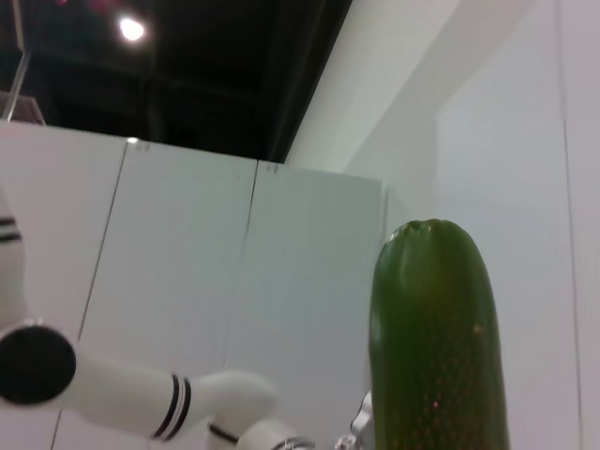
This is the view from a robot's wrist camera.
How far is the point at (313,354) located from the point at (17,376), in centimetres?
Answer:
About 115.7 cm
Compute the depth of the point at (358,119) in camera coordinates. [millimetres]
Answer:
About 2072 mm
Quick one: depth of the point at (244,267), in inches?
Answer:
About 62.6 in
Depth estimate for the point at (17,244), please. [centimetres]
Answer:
About 45.4 cm
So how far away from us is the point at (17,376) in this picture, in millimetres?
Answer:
About 408 mm
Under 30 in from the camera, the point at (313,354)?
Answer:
No
